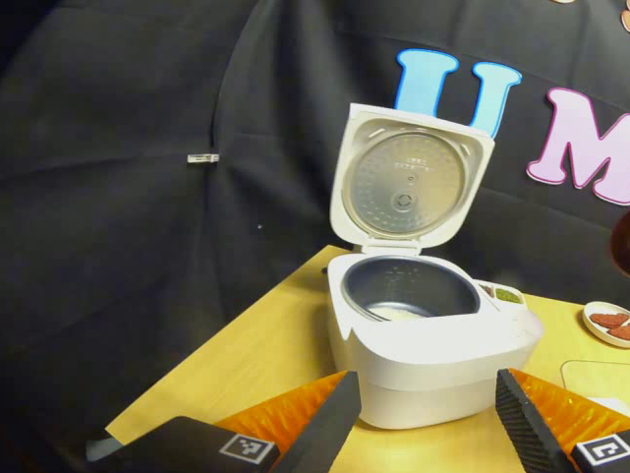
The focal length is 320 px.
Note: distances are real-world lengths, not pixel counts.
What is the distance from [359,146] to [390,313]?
0.320m

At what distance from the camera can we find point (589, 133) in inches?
21.39

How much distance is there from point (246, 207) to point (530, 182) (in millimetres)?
838

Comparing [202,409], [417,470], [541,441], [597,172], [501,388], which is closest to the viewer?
[541,441]

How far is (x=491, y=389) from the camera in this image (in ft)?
0.926

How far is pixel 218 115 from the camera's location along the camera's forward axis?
2.841 feet

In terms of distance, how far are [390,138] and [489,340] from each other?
330mm

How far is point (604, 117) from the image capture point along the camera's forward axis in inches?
19.85

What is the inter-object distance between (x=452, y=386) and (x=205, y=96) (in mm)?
949

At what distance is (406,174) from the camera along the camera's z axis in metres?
0.456

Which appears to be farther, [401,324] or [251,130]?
[251,130]

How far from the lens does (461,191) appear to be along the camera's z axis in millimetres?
469

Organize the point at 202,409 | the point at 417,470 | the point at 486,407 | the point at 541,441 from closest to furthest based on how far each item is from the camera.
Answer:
1. the point at 541,441
2. the point at 417,470
3. the point at 486,407
4. the point at 202,409

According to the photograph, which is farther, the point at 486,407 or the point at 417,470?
the point at 486,407

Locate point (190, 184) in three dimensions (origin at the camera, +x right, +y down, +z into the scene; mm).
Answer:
(-384, -166, 882)

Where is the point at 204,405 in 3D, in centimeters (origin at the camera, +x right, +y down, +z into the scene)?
(-17.4, 24.9, 35.5)

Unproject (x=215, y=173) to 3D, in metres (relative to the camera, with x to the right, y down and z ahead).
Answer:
(-0.320, -0.211, 0.933)

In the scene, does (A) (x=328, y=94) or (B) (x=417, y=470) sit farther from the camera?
(A) (x=328, y=94)

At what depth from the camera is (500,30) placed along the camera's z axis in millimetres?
560

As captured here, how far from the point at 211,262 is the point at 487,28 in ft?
3.765

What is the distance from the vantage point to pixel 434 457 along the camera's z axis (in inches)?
10.94

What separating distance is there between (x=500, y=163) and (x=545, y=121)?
0.187m

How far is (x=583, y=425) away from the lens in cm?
6.0
